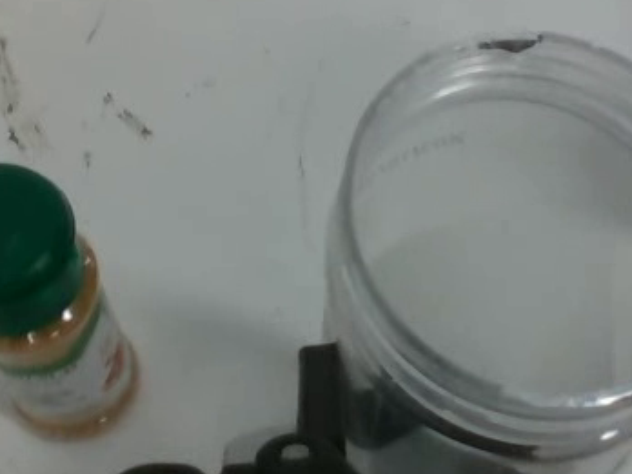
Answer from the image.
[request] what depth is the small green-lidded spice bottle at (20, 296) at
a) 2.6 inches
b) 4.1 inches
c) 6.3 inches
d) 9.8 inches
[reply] d)
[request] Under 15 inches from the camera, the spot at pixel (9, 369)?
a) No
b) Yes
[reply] b)
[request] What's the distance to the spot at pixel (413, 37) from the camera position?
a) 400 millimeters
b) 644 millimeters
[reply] a)
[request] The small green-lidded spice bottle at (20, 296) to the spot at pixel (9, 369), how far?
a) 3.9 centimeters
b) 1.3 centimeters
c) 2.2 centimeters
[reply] a)
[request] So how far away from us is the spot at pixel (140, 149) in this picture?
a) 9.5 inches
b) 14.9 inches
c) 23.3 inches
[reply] b)
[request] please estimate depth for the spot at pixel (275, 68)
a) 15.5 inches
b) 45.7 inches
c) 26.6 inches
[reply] a)
